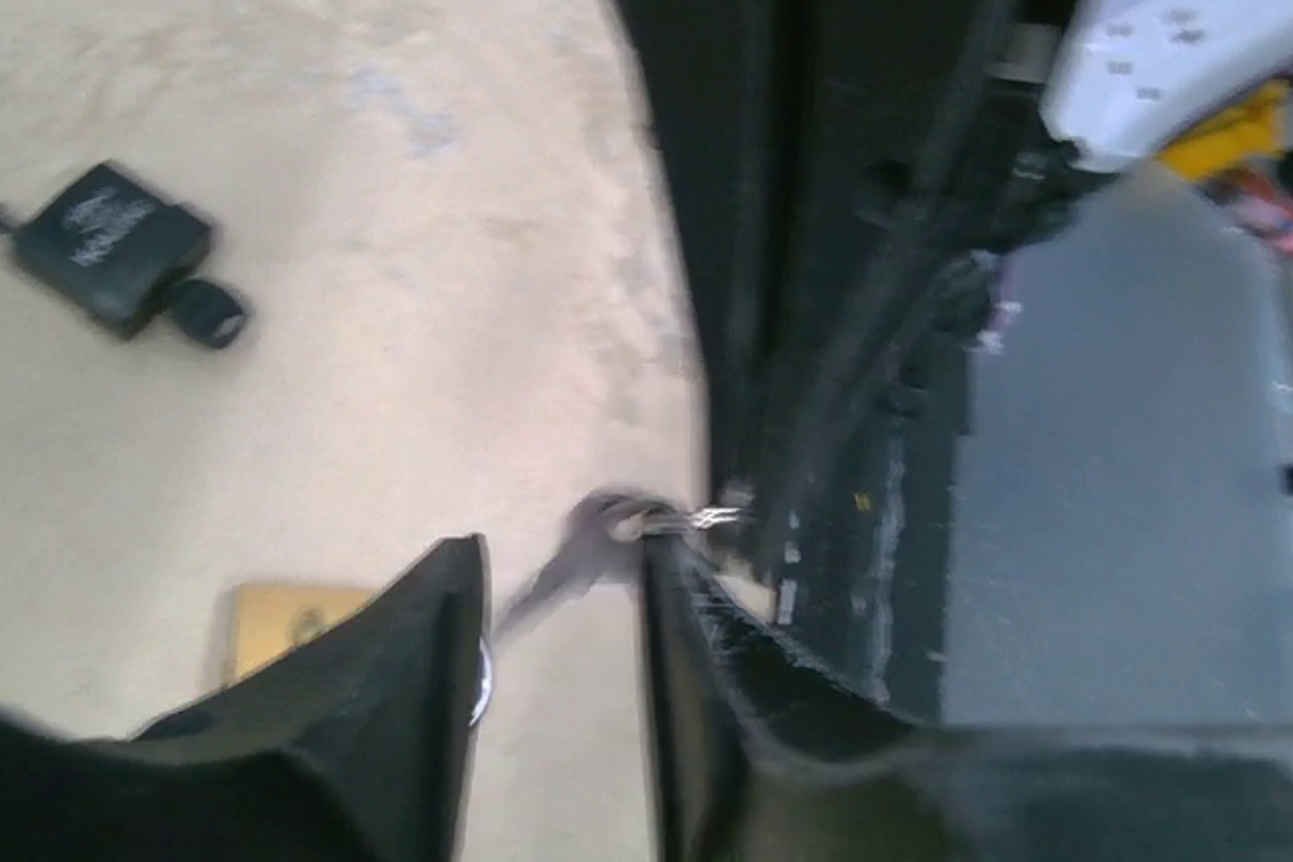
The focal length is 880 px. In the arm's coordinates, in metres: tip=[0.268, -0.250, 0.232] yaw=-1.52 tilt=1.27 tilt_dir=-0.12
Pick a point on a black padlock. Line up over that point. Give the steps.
Black padlock: pixel (114, 244)
Going straight down, the gripper lands at: (310, 671)
Error right in the picture ≈ -0.094 m
Error up in the picture ≈ 0.142 m
Picture right, in the arm's axes = (cos(yaw), sin(yaw)) = (cos(-1.52), sin(-1.52)) = (0.051, -0.999)
Picture up, in the arm's axes = (-sin(yaw), cos(yaw)) = (0.999, 0.051)
Move = error right × picture right + error up × picture up = -0.094 × (0.051, -0.999) + 0.142 × (0.999, 0.051) = (0.137, 0.101) m
Target = tip + move = (0.268, -0.250) + (0.137, 0.101) = (0.405, -0.149) m
Length of the move = √(0.137² + 0.101²) = 0.170 m
Lined up already (within 0.02 m)? 0.170 ≥ 0.02, so no
